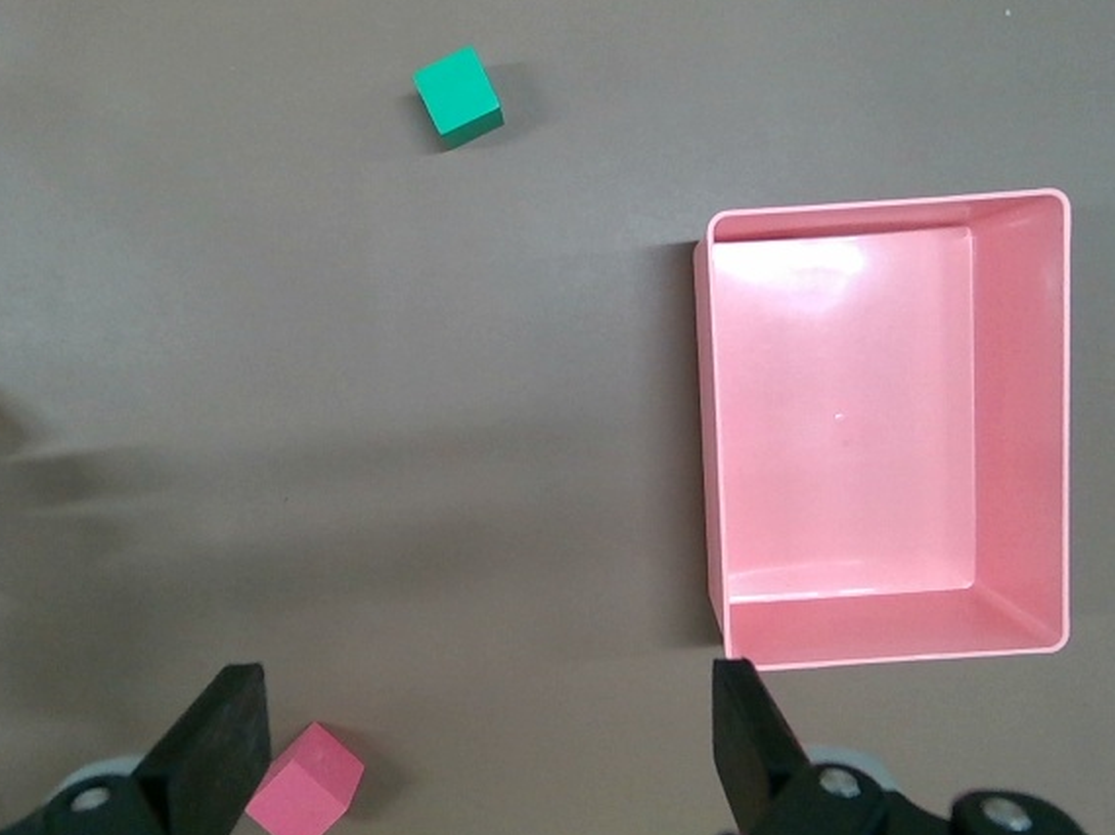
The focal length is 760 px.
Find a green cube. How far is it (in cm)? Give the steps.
Position in the image: (460, 98)
Edge pixels: (442, 60), (478, 136)
Apparent size = sqrt((478 - 442)^2 + (136 - 60)^2) = 84 px
Physical size: about 6.0 cm
Depth = focal length * physical size / apparent size = 760 * 6.0 / 84 = 54.3 cm
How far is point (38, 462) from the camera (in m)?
0.63
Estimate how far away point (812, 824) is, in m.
0.10
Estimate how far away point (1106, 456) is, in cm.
61.5
